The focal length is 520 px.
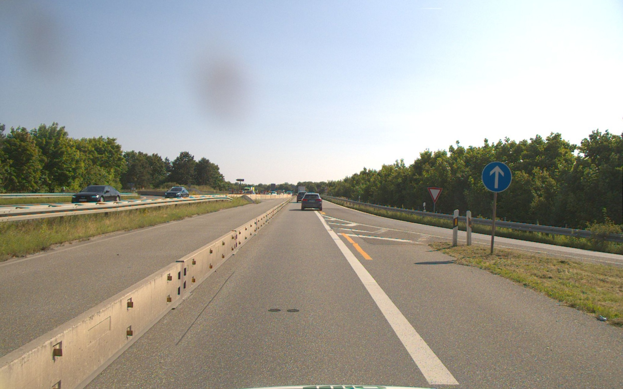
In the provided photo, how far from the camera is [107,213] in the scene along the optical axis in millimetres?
21171

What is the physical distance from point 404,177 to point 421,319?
50.7m

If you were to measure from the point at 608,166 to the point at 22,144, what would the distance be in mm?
52373

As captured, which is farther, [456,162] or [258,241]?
[456,162]

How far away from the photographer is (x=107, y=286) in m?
8.27

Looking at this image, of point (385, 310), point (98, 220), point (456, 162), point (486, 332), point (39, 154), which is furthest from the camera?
point (39, 154)

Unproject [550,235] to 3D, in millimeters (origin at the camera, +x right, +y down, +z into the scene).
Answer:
(10768, 1940, 24103)

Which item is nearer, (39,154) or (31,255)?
(31,255)

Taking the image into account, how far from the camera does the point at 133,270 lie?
32.3ft

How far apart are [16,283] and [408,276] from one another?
6.66 metres

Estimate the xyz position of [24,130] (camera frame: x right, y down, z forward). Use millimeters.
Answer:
(-33928, -6710, 60759)

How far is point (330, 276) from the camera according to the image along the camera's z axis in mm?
9525

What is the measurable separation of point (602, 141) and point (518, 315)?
27.8 meters

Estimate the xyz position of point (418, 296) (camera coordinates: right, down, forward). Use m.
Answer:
(1.52, 1.49, 7.81)

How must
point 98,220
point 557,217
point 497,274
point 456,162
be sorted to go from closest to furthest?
point 497,274 → point 98,220 → point 557,217 → point 456,162

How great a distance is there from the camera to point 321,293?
7862mm

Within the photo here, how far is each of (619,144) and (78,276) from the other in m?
29.6

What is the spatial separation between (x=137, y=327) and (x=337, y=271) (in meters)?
5.37

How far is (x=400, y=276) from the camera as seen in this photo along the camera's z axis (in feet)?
31.6

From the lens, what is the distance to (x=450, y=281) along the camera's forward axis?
9.09 meters

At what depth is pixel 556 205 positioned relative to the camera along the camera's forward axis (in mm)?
29614

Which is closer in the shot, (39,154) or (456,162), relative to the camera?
(456,162)

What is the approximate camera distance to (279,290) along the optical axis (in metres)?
8.10
